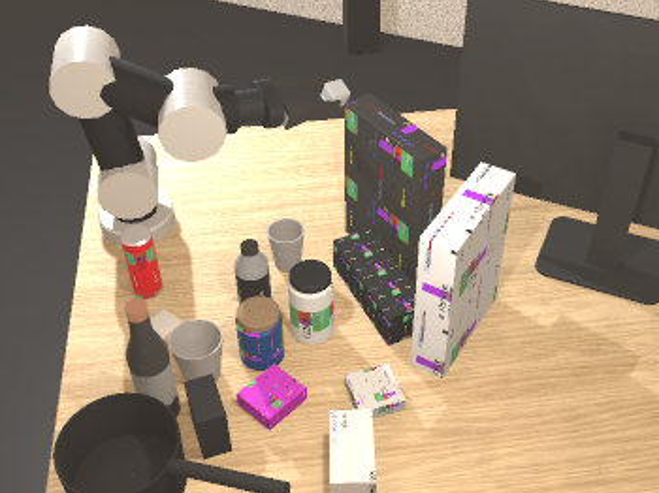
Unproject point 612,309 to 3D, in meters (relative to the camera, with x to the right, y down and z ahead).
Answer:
(0.484, 0.108, 1.434)

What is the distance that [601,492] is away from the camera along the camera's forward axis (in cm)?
118.0

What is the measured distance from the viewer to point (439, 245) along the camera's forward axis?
3.793 feet

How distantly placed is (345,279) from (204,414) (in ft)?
1.333

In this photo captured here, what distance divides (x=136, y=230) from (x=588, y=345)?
77.2cm

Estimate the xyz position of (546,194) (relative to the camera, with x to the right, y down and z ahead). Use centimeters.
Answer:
(38.4, -9.1, 147.9)

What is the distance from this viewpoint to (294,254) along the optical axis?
1483 millimetres

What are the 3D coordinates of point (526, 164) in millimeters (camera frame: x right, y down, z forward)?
(343, -143, 1457)

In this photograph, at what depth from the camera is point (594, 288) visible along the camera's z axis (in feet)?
4.802

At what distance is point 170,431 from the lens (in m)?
1.220

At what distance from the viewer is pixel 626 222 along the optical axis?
141.5 cm

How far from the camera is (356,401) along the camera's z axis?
1269 mm

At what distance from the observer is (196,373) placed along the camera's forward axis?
4.231ft

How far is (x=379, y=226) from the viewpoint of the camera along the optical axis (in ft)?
4.837
